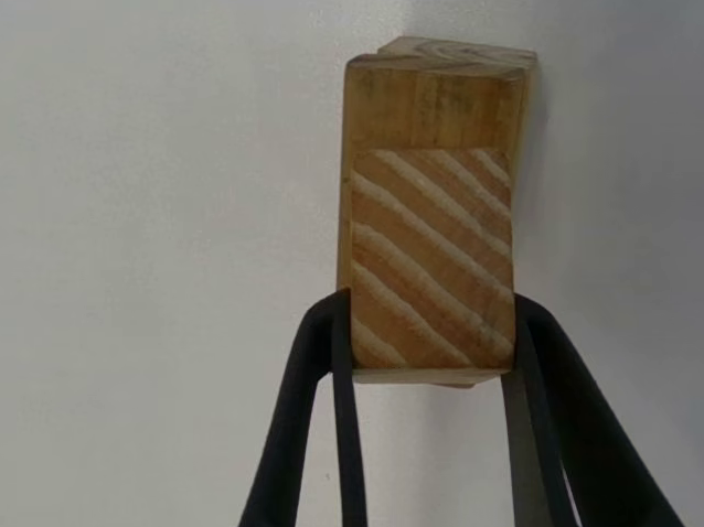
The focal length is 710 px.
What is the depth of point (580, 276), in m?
0.172
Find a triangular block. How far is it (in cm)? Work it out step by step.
Pixel: (430, 260)
Endpoints: (340, 206), (511, 218)
Apparent span = √((511 − 340)² + (218 − 206)²) = 171 px
Actual span ≈ 2.6 cm
Distance from the camera = focal length × actual span ÷ apparent span = 710 × 2.6 ÷ 171 = 10.8 cm
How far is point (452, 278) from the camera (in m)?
0.107
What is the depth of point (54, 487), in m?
0.244
